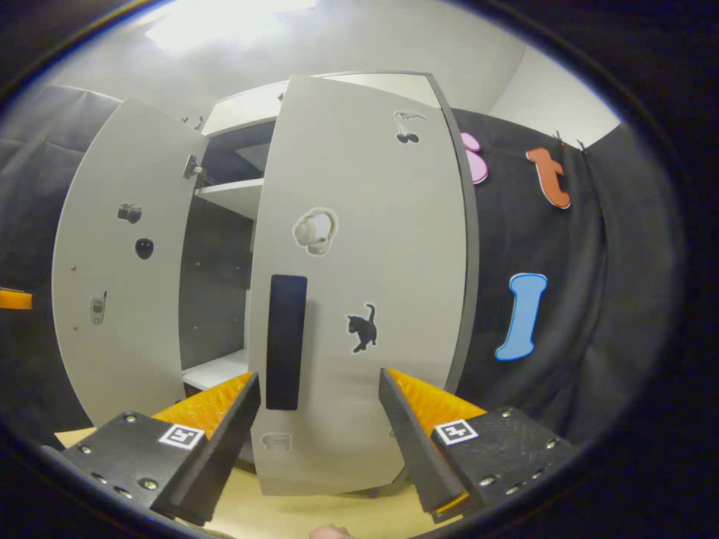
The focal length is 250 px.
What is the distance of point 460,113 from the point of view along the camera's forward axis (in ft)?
2.165

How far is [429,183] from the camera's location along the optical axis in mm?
280

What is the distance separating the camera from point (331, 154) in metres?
0.242

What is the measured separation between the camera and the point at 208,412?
8.2 centimetres

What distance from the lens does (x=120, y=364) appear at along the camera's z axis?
209mm

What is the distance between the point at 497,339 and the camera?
629mm

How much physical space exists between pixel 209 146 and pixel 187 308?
1.362 ft

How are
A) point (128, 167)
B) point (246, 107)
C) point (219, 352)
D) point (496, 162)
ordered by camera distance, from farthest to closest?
point (496, 162), point (219, 352), point (246, 107), point (128, 167)

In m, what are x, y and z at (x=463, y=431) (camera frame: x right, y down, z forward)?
(0.049, 0.076, 0.074)

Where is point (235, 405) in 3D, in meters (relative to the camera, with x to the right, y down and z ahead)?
(-0.062, 0.082, 0.095)

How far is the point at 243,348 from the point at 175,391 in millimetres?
301

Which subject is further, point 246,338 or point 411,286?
point 246,338

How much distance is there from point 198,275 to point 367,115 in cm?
46.8

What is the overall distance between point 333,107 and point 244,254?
0.509 m

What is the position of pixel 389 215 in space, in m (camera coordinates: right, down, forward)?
(0.035, -0.067, 0.261)

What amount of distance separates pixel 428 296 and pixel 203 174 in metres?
0.493

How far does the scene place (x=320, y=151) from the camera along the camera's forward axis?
23.8 cm

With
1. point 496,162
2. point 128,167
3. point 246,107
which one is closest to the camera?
point 128,167

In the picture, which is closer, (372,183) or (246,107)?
(372,183)

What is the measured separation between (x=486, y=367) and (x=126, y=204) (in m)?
0.982

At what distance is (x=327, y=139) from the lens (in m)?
0.241

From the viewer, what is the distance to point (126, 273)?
0.240m
